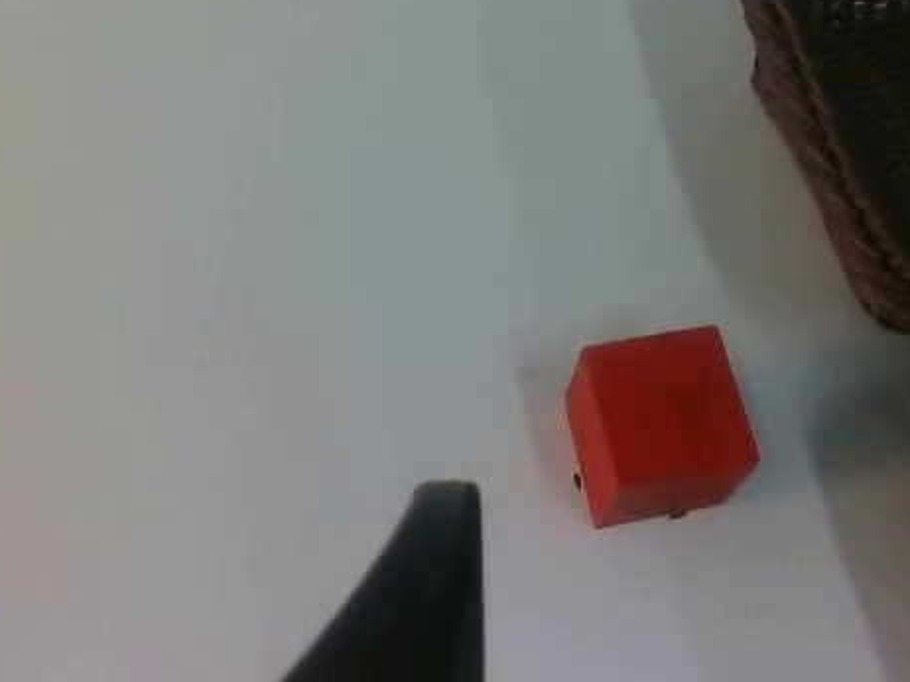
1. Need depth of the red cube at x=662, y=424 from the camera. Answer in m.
0.391 m
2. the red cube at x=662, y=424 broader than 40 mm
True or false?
true
